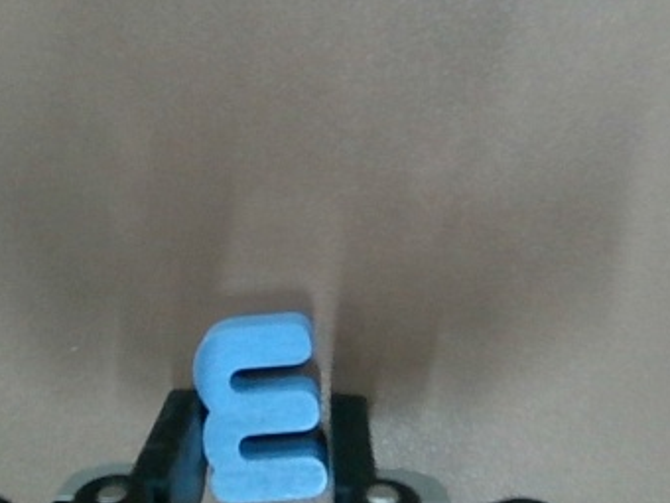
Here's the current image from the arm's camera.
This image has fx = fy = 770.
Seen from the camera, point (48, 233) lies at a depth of 15 cm.
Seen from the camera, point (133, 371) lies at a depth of 16 cm.
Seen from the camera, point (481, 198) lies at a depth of 15 cm.
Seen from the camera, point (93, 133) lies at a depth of 15 cm.
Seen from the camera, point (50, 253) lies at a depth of 15 cm.
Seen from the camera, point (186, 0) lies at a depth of 14 cm.
